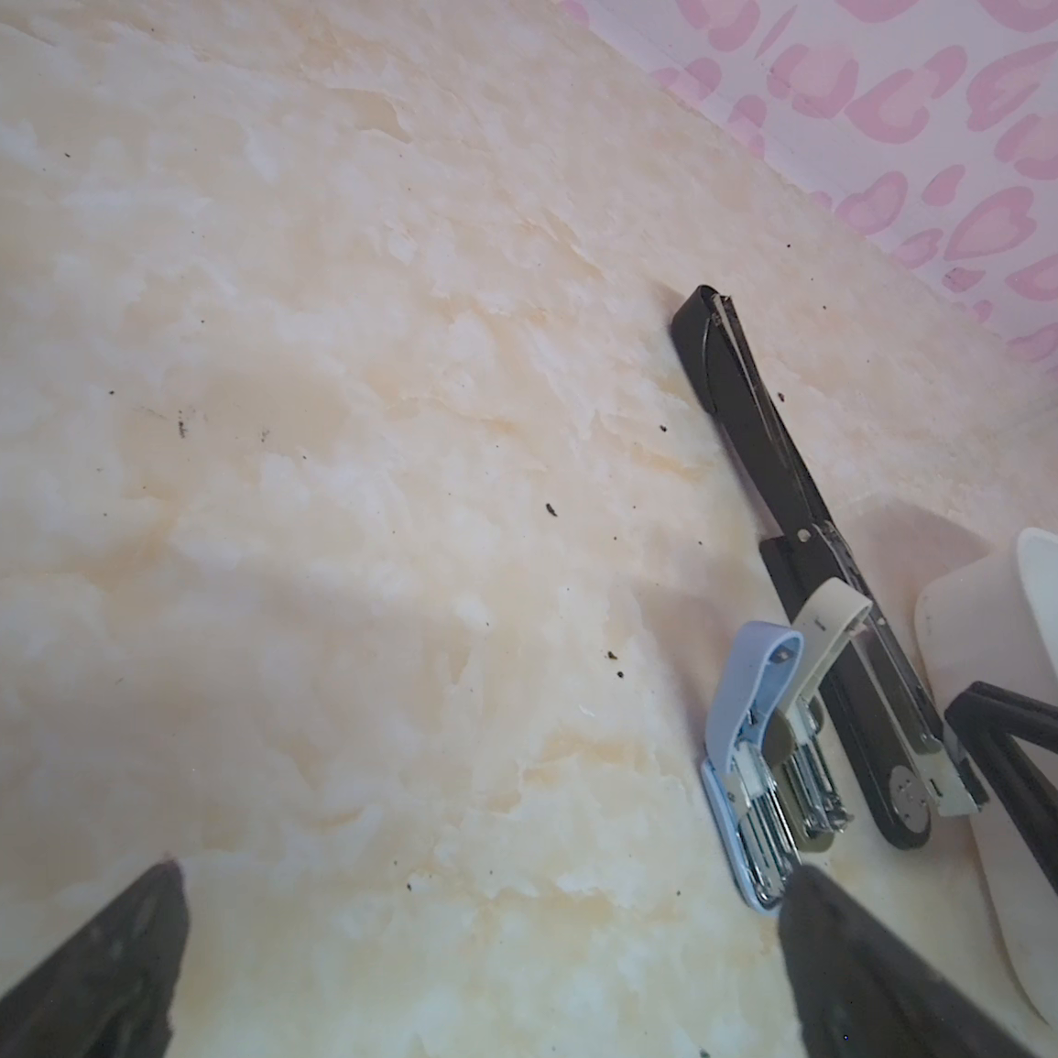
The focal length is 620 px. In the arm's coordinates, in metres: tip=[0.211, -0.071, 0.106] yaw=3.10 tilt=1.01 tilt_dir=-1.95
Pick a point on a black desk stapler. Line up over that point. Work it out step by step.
Black desk stapler: at (912, 768)
Going straight down, the gripper lands at: (302, 890)
Offset right in the image ≈ 0.269 m
Offset up in the image ≈ 0.042 m
Image right, in the arm's axes = (cos(yaw), sin(yaw)) = (cos(3.10), sin(3.10)) = (-0.999, 0.042)
Image up, in the arm's axes = (-sin(yaw), cos(yaw)) = (-0.042, -0.999)
Move = offset right × image right + offset up × image up = 0.269 × (-0.999, 0.042) + 0.042 × (-0.042, -0.999) = (-0.270, -0.031) m
Goal = tip + move = (0.211, -0.071) + (-0.270, -0.031) = (-0.059, -0.102) m
Distance to move = √((-0.270)² + (-0.031)²) = 0.272 m
Lined up before the move (within 0.02 m)? 0.272 ≥ 0.02, so no
